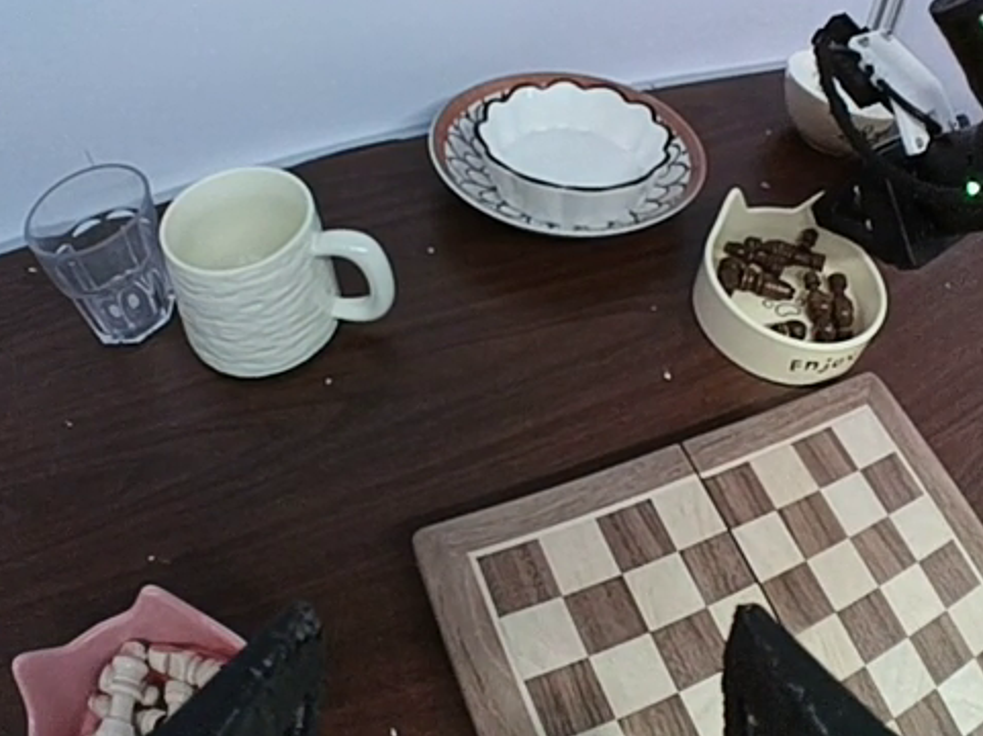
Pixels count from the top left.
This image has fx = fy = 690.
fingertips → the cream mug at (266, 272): 28.5 centimetres.
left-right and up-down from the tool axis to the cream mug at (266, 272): Left 13.3 centimetres, then down 4.7 centimetres.
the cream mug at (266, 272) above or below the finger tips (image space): Above.
